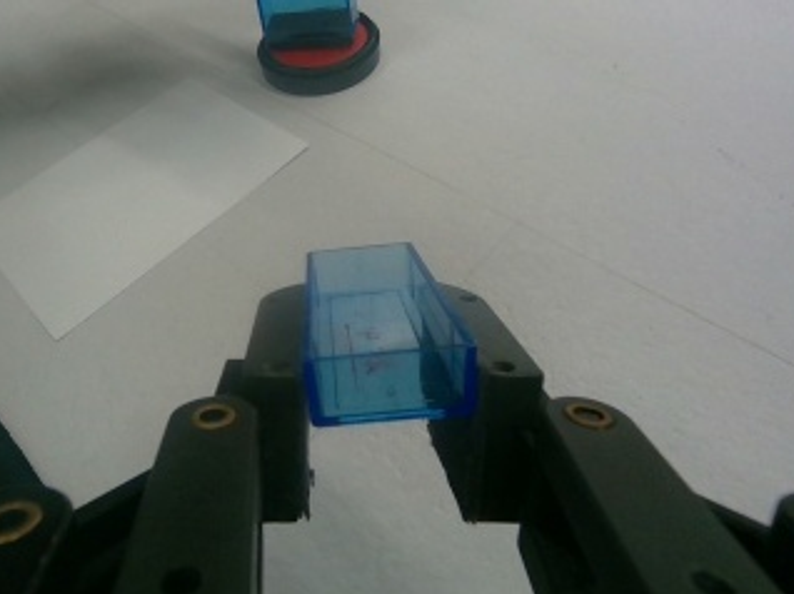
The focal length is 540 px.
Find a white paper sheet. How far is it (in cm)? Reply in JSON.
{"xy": [103, 215], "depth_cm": 26.3}
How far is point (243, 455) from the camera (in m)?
0.064
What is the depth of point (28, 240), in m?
0.261
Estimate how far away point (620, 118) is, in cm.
25.3
